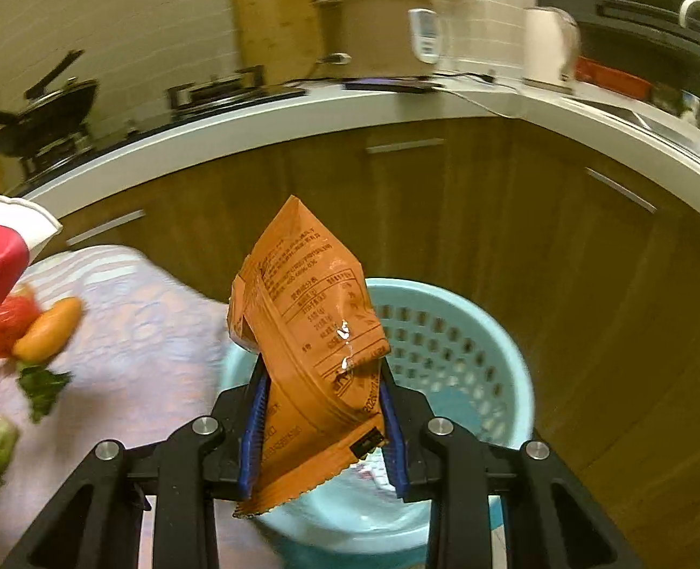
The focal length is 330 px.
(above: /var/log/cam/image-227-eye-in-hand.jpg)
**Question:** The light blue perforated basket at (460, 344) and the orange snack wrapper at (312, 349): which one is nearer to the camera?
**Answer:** the orange snack wrapper

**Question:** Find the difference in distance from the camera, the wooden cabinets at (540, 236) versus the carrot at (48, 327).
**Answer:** 384 millimetres

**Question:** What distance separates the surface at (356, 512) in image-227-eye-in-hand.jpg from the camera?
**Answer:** 354 millimetres

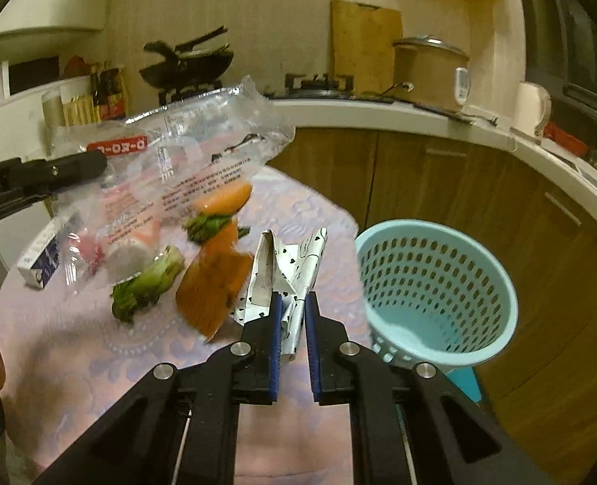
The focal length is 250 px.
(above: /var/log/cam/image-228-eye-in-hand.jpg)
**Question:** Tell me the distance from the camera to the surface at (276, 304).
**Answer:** 106 millimetres

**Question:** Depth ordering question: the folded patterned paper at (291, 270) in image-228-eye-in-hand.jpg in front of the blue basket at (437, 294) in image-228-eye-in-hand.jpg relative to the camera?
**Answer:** yes

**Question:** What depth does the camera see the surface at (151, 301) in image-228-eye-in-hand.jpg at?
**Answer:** 200 millimetres

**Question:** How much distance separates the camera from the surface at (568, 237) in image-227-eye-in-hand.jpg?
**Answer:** 517 millimetres

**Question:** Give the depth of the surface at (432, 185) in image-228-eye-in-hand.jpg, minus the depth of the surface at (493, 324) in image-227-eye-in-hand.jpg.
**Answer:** 302 millimetres

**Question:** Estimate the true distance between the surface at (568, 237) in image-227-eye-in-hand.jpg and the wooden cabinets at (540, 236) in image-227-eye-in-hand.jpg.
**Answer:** 78 millimetres

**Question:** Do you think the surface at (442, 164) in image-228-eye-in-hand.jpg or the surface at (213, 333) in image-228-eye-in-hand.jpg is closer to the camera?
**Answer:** the surface at (213, 333) in image-228-eye-in-hand.jpg

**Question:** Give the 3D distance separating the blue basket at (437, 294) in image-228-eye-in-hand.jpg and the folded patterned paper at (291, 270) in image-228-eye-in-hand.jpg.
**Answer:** 406 millimetres

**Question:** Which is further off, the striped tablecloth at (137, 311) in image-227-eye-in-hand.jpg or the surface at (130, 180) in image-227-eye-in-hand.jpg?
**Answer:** the surface at (130, 180) in image-227-eye-in-hand.jpg

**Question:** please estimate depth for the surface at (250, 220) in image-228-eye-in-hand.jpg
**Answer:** 300 millimetres

